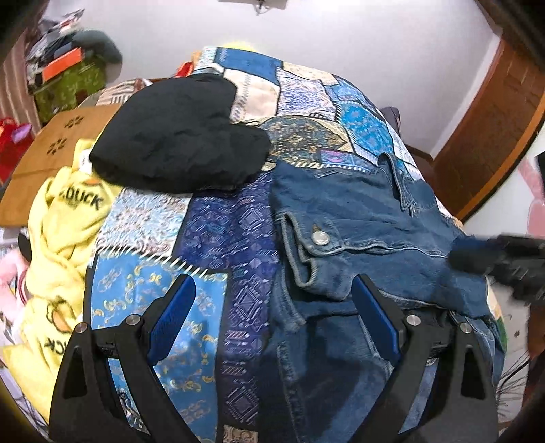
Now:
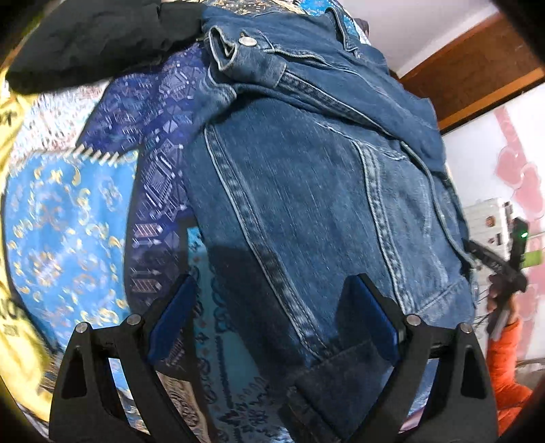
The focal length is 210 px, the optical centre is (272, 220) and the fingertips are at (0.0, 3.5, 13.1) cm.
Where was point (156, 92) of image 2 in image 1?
[237, 224]
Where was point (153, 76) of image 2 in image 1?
[230, 203]
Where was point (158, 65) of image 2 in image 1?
[231, 191]
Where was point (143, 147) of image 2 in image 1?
[231, 272]
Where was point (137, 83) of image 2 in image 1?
[216, 207]
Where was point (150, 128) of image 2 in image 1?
[237, 260]
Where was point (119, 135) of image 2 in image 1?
[206, 254]
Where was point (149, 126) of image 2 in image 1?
[236, 258]
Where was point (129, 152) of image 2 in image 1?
[219, 273]
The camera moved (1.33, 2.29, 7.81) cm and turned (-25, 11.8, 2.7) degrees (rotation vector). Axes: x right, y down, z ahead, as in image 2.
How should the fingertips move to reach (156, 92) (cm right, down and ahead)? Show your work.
Match in image 1: (237, 224)
Lens distortion: too large to triangulate
Depth by eye ~ 15.2 cm
Right of the camera ~ -11.3 cm
Down from the camera ~ -12.3 cm
Offset = (right, down, depth) - fingertips = (-11.3, -12.3, 15.2) - (0.0, 3.5, 13.1) = (-11.3, -15.8, 2.1) cm
Between the fingers? no
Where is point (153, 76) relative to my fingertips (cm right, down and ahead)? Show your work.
Match in image 1: (230, 203)
Lens distortion: too large to triangulate
Depth by eye ~ 17.4 cm
Right of the camera ~ -14.1 cm
Down from the camera ~ -17.0 cm
Offset = (right, down, depth) - fingertips = (-14.1, -17.0, 17.4) - (0.0, 3.5, 13.1) = (-14.1, -20.5, 4.3) cm
Between the fingers? no
